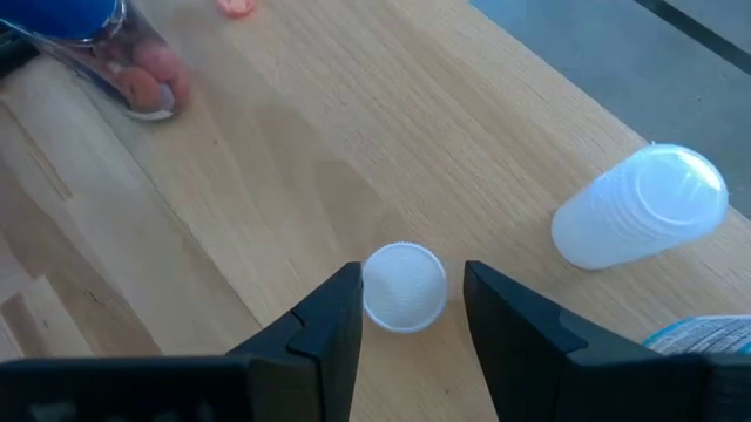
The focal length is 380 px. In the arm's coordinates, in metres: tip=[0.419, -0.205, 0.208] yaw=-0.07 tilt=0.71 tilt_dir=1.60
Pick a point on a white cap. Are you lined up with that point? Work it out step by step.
White cap: pixel (405, 285)
Going straight down, the gripper lands at: (419, 278)
Gap right in the picture ~ -0.005 m
Gap up in the picture ~ -0.001 m
Picture right, in the arm's axes = (cos(yaw), sin(yaw)) = (cos(-0.07), sin(-0.07)) = (0.998, -0.070)
Picture up, in the arm's axes = (-sin(yaw), cos(yaw)) = (0.070, 0.998)
Move = gap right * picture right + gap up * picture up = -0.005 * (0.998, -0.070) + (-0.001) * (0.070, 0.998) = (-0.005, -0.001) m
Goal = tip + move = (0.419, -0.205) + (-0.005, -0.001) = (0.414, -0.206) m
Distance to move = sqrt((-0.005)**2 + (-0.001)**2) = 0.005 m
Lined up (within 0.02 m)? 0.005 < 0.02, so yes
